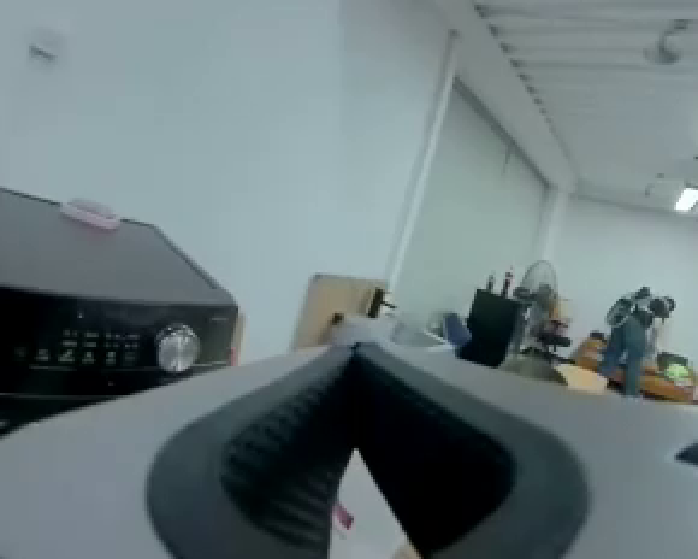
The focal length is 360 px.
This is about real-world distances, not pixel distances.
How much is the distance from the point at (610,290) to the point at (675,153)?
about 251 centimetres
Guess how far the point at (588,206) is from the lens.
about 493 centimetres
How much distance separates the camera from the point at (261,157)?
about 134 centimetres
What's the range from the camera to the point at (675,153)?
about 277 centimetres
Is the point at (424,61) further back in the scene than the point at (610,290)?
no
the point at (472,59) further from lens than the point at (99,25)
yes
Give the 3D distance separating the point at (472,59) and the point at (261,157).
about 176 centimetres
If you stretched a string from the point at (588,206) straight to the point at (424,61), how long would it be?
about 450 centimetres
